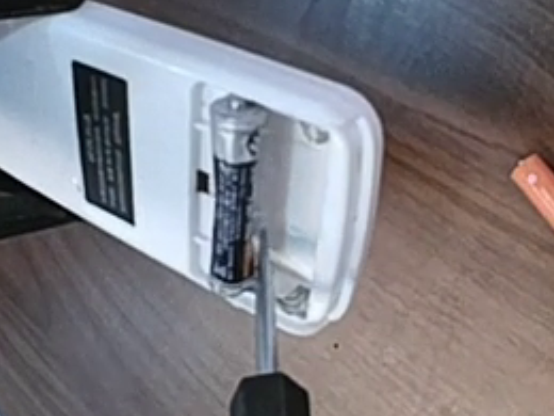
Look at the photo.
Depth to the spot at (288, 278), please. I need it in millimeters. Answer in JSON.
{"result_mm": 148}

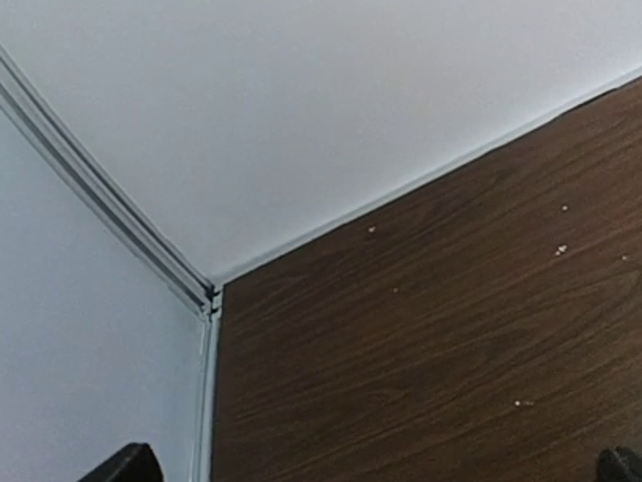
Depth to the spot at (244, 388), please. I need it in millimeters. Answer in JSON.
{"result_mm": 503}

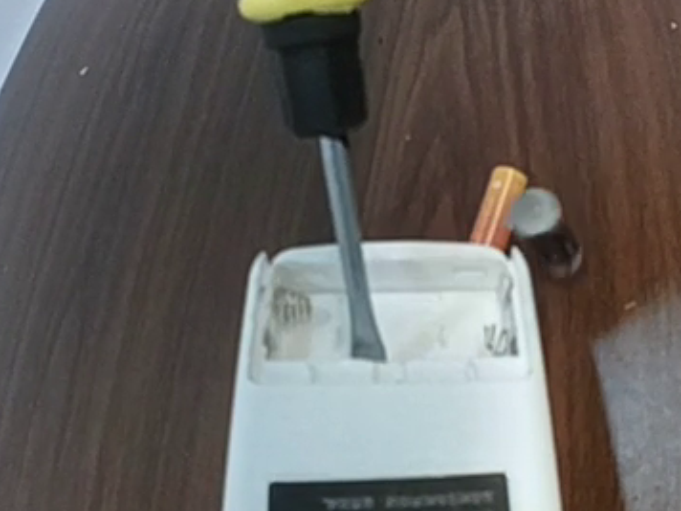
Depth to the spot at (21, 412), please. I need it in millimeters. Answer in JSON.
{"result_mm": 284}

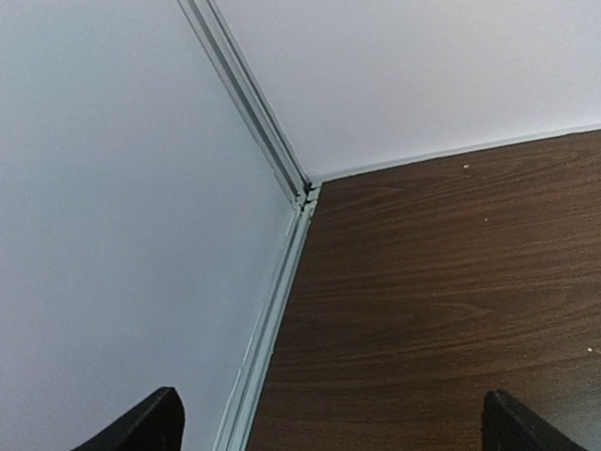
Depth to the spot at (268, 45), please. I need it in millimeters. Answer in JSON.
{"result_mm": 435}

